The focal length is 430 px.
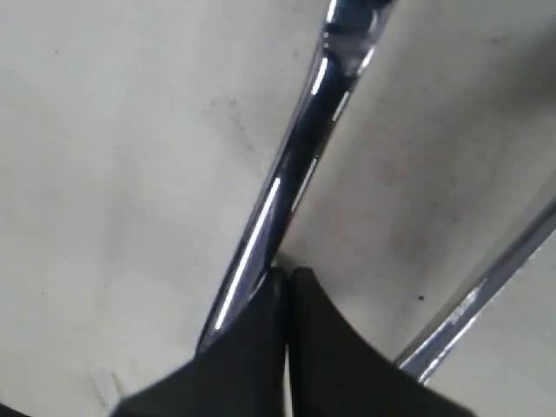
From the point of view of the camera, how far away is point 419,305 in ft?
0.392

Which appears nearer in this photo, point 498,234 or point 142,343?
point 498,234

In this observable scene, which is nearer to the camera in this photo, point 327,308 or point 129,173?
point 327,308

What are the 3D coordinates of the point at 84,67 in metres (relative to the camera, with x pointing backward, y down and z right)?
(-0.111, -0.032, -0.050)

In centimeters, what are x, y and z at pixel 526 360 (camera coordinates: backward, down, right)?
(-11.9, 4.6, 6.9)

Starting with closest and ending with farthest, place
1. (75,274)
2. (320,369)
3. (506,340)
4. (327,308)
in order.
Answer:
(320,369)
(327,308)
(506,340)
(75,274)

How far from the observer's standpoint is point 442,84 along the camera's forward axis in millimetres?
93

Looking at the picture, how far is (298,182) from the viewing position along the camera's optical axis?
0.110m

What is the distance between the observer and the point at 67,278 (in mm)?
149

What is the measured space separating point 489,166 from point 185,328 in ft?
0.350

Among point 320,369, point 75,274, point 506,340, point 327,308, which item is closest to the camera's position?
point 320,369

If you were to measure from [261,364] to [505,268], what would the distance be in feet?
0.235

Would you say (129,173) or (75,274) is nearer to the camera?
(129,173)

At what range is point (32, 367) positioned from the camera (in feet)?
0.586

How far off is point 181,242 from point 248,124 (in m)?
0.045

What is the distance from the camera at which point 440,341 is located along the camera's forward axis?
12.2 centimetres

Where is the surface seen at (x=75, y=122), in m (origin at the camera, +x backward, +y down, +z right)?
(-0.119, -0.019, -0.056)

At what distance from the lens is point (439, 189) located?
10.3cm

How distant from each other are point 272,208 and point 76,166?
6.0cm

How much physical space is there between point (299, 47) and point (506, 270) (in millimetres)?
75

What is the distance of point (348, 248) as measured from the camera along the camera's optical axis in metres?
0.117

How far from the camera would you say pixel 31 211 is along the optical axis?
139mm
